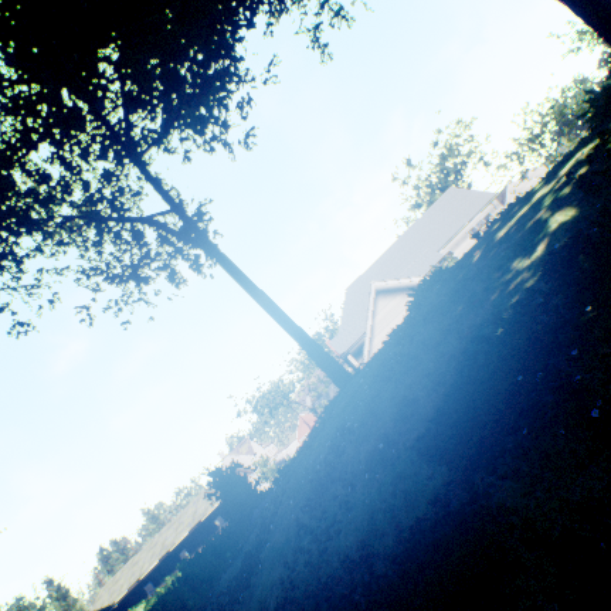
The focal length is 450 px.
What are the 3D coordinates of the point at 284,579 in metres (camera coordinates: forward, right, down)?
(7.18, -0.36, 4.49)

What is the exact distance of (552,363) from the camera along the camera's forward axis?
488 cm

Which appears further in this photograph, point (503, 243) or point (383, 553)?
point (503, 243)

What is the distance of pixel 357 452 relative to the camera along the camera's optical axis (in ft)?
25.8

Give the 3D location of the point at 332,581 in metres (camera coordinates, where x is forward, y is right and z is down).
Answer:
(5.79, 0.34, 3.62)

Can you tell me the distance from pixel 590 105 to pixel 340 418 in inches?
336

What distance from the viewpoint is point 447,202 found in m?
49.7

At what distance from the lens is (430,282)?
644 inches

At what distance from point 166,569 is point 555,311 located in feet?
160

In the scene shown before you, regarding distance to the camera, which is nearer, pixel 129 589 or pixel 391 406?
pixel 391 406

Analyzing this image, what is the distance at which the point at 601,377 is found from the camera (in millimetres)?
4223

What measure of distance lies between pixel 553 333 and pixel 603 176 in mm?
2750

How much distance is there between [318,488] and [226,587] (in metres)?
4.61

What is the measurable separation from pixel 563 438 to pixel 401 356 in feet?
15.8

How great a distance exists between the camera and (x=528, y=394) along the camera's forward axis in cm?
497

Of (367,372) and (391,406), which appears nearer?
(391,406)

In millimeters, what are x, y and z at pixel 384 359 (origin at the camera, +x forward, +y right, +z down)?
(10324, 1742, 1241)

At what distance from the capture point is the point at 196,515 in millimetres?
43851

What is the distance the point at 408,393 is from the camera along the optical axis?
7.58 meters

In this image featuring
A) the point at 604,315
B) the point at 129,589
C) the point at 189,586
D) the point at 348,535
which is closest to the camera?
the point at 604,315

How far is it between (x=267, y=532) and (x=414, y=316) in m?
5.93

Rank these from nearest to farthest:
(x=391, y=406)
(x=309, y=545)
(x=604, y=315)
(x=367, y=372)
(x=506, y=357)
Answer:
(x=604, y=315)
(x=506, y=357)
(x=309, y=545)
(x=391, y=406)
(x=367, y=372)

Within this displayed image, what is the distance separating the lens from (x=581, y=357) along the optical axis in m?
4.60
